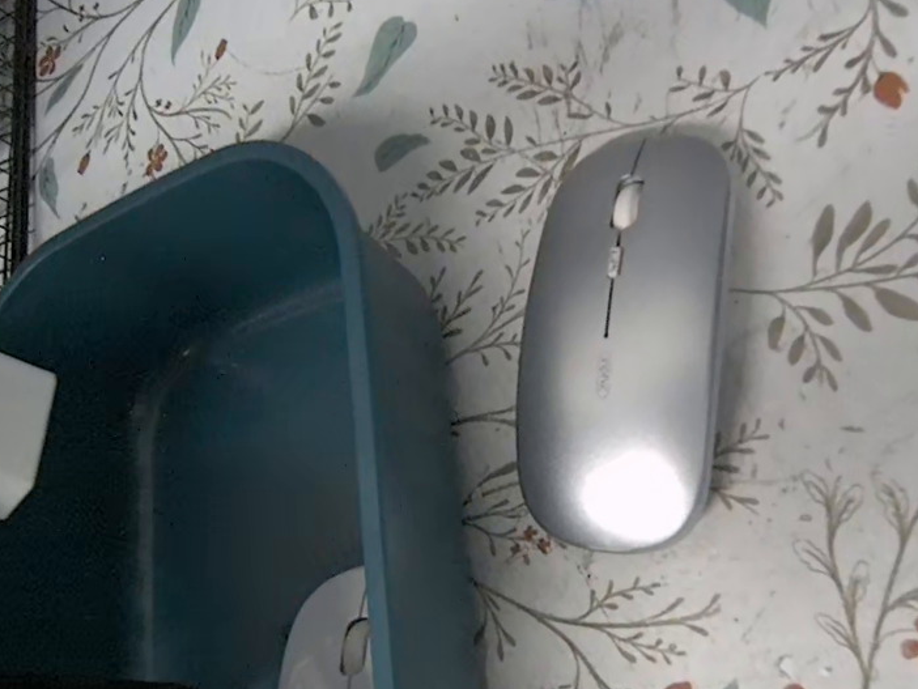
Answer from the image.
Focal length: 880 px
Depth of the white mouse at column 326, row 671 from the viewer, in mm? 253mm
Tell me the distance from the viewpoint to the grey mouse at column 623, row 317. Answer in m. 0.233m
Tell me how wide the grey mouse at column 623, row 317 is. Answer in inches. 2.1in
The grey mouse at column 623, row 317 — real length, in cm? 11.1cm
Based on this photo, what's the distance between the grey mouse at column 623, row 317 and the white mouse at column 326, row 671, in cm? 12.5cm
